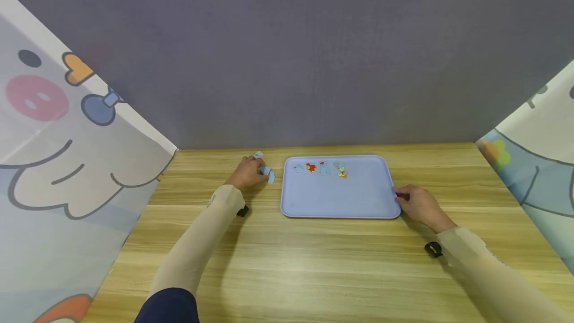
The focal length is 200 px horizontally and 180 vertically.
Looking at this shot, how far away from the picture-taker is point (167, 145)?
679 millimetres

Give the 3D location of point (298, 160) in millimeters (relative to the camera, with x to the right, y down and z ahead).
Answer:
(30, -4, 645)

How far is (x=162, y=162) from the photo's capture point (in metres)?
0.674

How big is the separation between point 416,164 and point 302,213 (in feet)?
1.250

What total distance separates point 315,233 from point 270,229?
0.117 m

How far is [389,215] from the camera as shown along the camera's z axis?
49.8cm

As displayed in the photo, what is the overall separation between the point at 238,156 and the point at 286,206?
0.261 meters

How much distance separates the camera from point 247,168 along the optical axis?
1.791ft

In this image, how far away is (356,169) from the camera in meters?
0.600

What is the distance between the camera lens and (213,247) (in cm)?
41.0

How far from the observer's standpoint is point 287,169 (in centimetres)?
63.2

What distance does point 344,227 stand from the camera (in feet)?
1.635

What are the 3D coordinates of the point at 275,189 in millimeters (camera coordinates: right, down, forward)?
(-39, 93, 600)

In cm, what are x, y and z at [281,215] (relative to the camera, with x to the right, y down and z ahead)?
(-2.1, 16.1, 53.8)

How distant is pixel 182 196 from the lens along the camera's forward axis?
62.1cm

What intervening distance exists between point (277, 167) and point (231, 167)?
15.4cm

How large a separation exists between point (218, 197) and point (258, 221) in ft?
0.455
